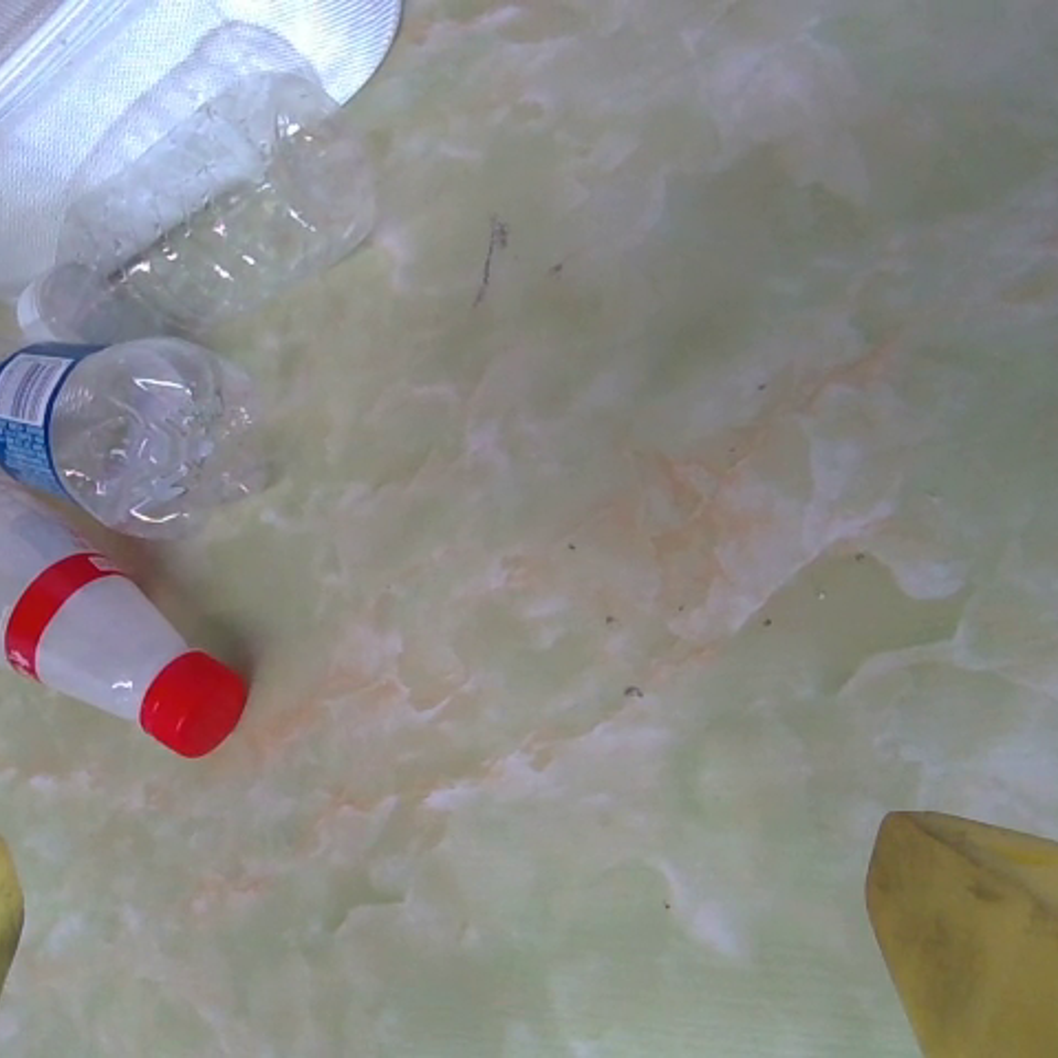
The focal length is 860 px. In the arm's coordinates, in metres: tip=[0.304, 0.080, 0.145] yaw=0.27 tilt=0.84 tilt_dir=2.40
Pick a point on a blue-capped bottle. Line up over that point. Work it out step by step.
Blue-capped bottle: pixel (137, 430)
Spot straight below the gripper: (729, 794)
Gap right in the image ≈ -0.149 m
Gap up in the image ≈ 0.108 m
Image right, in the arm's axes = (cos(yaw), sin(yaw)) = (cos(0.27), sin(0.27)) = (0.964, 0.267)
Image up, in the arm's axes = (-sin(yaw), cos(yaw)) = (-0.267, 0.964)
Move = gap right · image right + gap up · image up = -0.149 · (0.964, 0.267) + 0.108 · (-0.267, 0.964) = (-0.172, 0.064) m
Target = tip + move = (0.304, 0.080) + (-0.172, 0.064) = (0.132, 0.144) m
Length of the move = √((-0.172)² + 0.064²) = 0.184 m
Lined up to begin with (within 0.02 m)? 0.184 ≥ 0.02, so no
